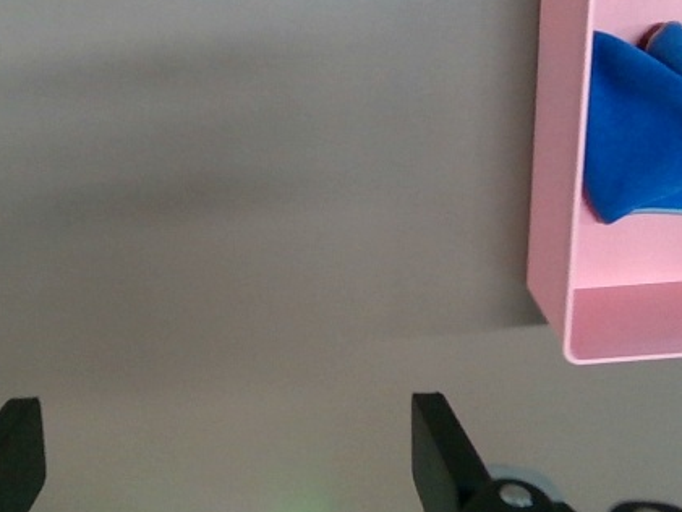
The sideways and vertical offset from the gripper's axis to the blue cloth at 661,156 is 31cm right and 4cm up.
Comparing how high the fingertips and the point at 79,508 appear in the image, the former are higher.
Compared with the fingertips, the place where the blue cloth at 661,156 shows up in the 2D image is higher.
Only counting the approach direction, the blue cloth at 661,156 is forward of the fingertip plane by 32cm.
